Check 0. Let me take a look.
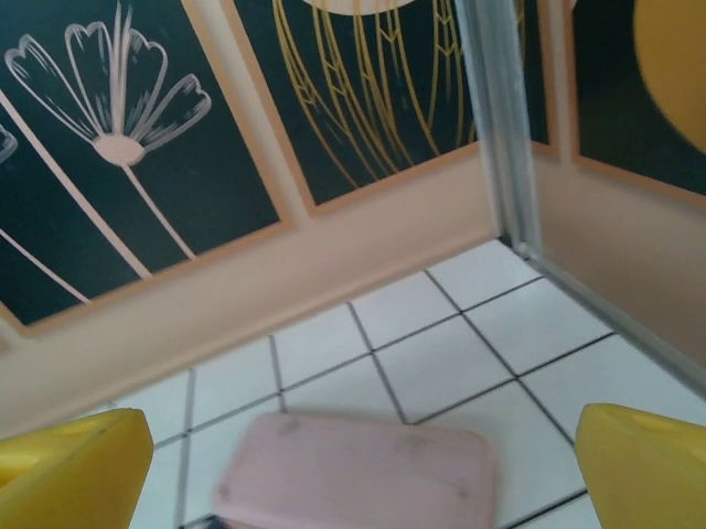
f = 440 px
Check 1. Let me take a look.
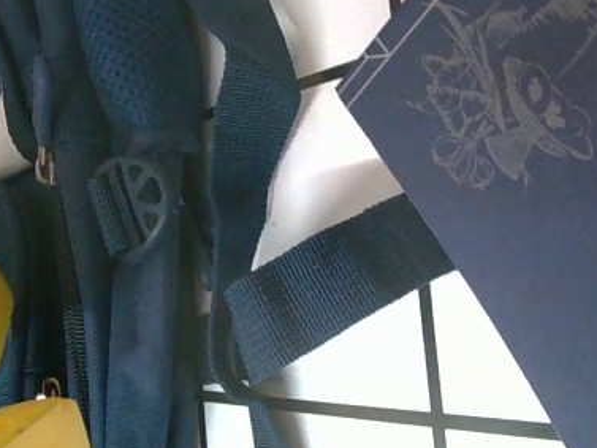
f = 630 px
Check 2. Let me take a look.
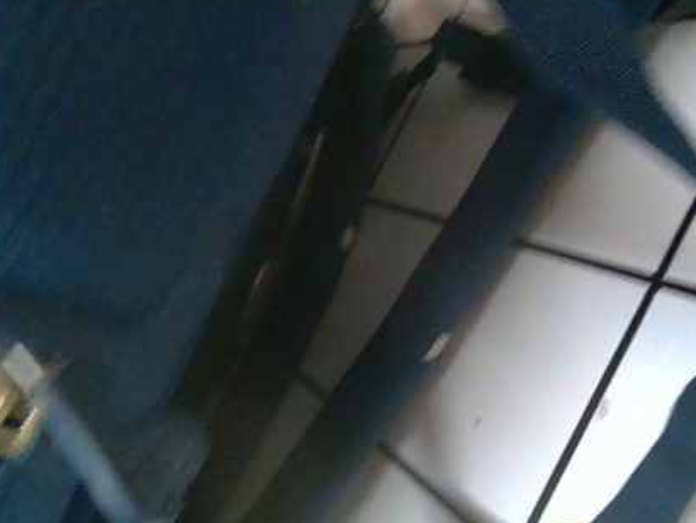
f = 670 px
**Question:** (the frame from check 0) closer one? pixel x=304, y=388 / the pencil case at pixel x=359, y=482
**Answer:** The pencil case at pixel x=359, y=482.

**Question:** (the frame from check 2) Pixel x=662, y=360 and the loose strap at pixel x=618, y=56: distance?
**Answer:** 9.4 centimetres.

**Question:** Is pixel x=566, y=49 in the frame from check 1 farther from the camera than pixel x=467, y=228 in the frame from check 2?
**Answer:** No.

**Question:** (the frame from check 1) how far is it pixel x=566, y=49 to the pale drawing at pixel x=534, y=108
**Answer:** 1.4 centimetres.

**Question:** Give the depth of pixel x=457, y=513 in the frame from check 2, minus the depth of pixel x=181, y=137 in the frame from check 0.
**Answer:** -20.7 centimetres.

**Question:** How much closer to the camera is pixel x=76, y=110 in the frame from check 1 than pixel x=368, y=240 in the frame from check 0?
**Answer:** 31.9 centimetres.

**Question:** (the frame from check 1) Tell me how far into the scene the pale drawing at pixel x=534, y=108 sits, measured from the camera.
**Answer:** 13.4 centimetres.

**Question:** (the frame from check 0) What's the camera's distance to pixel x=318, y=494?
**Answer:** 30.0 centimetres.

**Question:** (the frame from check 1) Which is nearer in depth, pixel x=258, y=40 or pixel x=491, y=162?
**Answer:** Pixel x=491, y=162.

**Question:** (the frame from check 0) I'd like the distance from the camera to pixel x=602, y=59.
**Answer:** 34.7 centimetres.

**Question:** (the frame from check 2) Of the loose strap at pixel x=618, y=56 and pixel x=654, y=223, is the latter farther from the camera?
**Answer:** Yes.

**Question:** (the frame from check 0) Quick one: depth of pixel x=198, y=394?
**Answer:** 47.3 centimetres.

